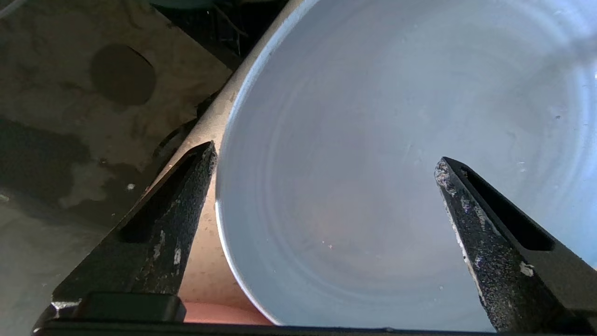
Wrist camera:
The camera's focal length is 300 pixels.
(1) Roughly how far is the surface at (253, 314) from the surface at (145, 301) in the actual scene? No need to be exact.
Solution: 118 mm
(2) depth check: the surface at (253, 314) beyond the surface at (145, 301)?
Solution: yes
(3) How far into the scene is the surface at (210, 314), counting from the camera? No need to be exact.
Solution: 157 mm
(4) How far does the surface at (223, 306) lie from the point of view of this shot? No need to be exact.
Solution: 160 mm
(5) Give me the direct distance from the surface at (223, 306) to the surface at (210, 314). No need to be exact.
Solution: 7 mm
